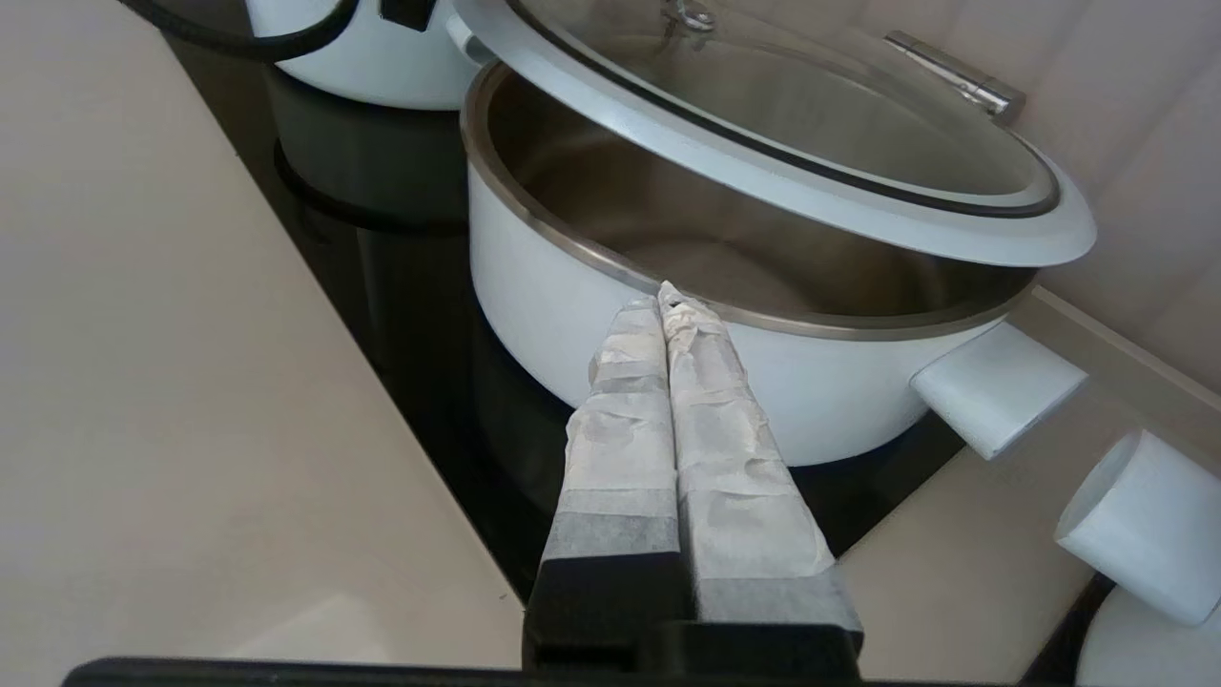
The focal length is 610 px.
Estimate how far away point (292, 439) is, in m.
0.285
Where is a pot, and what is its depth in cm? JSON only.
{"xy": [553, 163], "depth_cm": 43.0}
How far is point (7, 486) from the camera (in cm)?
25.3
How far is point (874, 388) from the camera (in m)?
0.266
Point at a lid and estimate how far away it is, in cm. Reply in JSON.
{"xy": [820, 125], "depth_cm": 44.7}
